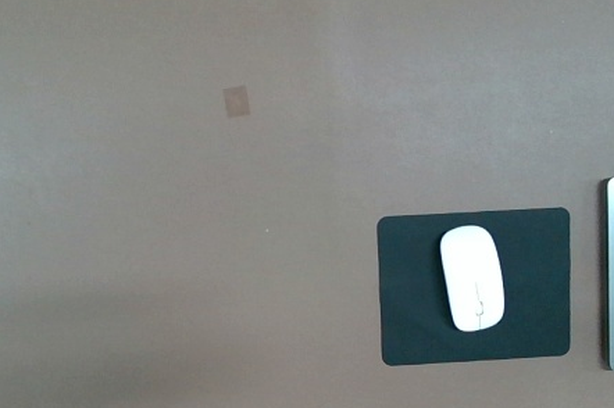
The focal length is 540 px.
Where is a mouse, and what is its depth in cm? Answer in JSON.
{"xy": [470, 257], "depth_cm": 56.6}
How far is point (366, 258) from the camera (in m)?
0.58
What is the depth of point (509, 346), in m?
0.59
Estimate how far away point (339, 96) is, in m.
0.56
